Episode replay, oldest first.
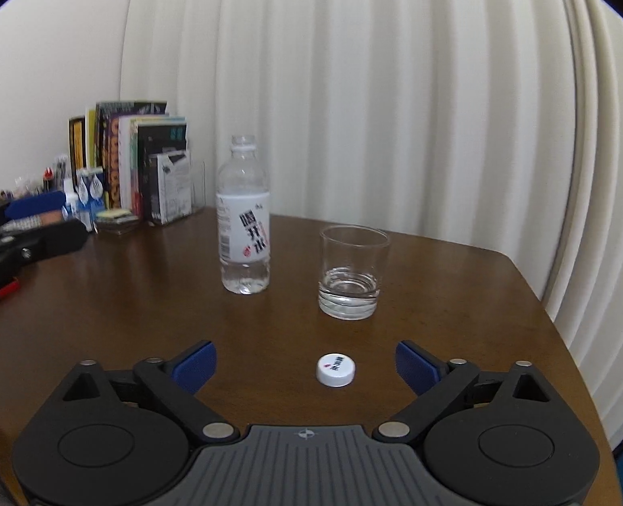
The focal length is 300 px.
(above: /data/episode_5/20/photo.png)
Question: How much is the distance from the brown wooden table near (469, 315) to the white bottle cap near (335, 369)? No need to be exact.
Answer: About 199 mm

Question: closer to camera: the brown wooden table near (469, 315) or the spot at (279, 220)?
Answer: The brown wooden table near (469, 315)

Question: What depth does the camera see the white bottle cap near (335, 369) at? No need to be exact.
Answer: About 221 mm

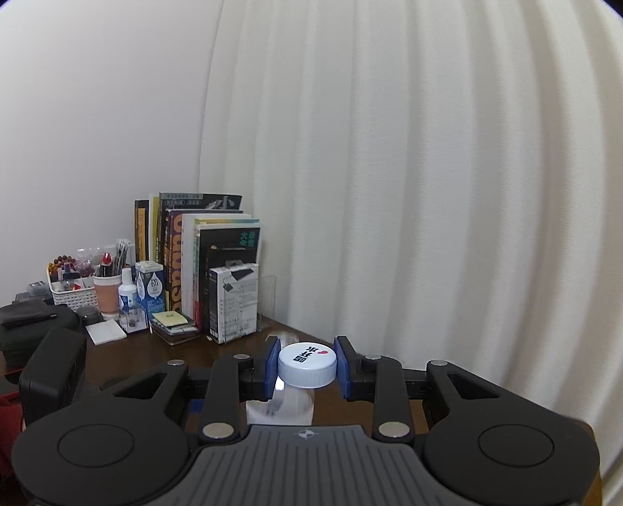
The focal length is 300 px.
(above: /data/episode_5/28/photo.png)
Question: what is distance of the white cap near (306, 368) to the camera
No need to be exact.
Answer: About 109 mm

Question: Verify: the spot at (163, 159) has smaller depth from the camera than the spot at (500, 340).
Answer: No

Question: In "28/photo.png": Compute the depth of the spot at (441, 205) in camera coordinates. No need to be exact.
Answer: About 504 mm

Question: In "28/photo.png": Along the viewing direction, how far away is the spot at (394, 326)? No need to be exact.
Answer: About 585 mm

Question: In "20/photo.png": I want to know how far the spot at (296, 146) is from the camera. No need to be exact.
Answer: About 687 mm

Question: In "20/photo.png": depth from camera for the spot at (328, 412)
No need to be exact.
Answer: About 195 mm

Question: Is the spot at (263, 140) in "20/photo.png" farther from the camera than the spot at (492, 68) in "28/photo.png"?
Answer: Yes

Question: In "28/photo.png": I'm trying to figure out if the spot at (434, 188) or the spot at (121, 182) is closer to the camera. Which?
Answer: The spot at (434, 188)

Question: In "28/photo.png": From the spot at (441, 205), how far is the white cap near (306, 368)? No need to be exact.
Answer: About 477 mm

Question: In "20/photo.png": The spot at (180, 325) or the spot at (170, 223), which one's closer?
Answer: The spot at (180, 325)

